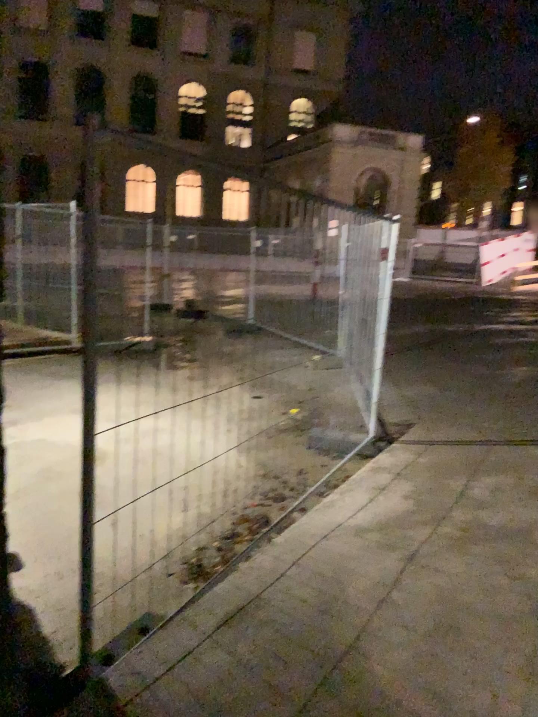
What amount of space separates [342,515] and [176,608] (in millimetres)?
1329

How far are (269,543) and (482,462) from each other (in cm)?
237

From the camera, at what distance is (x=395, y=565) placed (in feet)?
9.46

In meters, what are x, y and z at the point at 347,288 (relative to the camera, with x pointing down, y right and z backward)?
(-0.43, 0.55, -4.13)

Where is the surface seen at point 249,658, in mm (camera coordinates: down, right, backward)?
(1068, -64, -2074)

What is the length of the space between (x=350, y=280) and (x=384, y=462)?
145 centimetres

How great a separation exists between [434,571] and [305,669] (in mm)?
1049

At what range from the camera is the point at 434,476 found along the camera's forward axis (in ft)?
14.2

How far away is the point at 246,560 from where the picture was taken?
286 centimetres

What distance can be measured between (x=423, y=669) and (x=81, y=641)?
46.8 inches

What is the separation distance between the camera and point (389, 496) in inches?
152

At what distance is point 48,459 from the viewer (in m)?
4.35

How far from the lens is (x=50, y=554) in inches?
123

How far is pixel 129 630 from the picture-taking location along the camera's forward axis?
229 centimetres

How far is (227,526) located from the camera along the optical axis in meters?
3.36

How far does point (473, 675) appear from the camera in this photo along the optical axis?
2117mm

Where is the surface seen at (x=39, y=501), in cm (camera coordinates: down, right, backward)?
(94, -142, -372)
